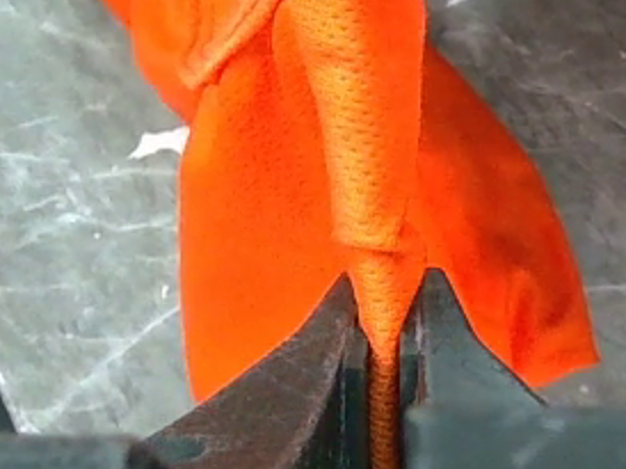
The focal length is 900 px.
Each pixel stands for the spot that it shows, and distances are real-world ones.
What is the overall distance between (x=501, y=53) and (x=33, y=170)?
25.0cm

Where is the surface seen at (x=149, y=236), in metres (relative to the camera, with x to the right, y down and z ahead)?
(-0.080, 0.000, 0.466)

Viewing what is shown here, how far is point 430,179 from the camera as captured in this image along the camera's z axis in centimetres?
42.2

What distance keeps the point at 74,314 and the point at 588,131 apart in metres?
0.277

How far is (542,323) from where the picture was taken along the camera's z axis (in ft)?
1.350

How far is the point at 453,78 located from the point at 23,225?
0.745ft

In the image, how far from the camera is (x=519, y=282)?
0.414 meters

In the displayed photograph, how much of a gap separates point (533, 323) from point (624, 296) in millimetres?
68

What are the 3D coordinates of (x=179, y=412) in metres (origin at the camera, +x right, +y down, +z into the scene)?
(-0.063, 0.085, 0.450)

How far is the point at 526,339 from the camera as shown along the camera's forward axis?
16.11 inches

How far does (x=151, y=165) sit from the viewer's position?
472mm

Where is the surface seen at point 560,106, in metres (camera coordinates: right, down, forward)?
(0.132, -0.068, 0.466)

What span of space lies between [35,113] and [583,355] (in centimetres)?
30.1

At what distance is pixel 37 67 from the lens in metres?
0.485

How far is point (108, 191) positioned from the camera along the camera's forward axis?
471 mm

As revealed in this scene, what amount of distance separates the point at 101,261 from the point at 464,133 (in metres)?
0.191

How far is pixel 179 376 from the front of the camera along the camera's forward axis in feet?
1.486

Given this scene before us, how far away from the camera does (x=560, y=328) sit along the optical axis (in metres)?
0.412
